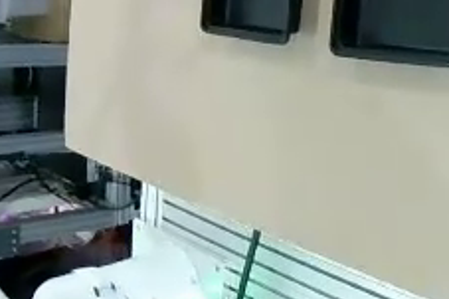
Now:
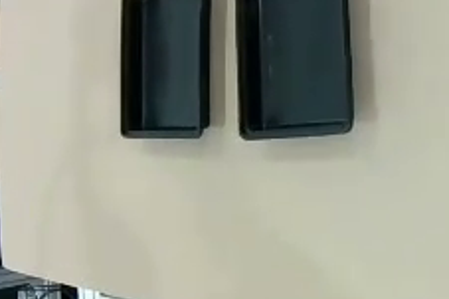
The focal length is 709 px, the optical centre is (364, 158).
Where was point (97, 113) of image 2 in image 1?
[178, 1]
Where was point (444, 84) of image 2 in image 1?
out of view
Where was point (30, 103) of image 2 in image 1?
out of view
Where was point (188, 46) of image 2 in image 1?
out of view
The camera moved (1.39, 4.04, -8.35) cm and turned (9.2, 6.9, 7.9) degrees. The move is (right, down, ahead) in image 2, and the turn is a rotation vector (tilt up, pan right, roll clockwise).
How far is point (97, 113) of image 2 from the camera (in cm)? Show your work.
Same point in image 1: (178, 1)
Lens distortion: too large to triangulate
Estimated depth ≈ 91.2 cm
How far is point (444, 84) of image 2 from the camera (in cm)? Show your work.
Same point in image 1: out of view, so can't triangulate
Estimated depth ≈ 66.4 cm
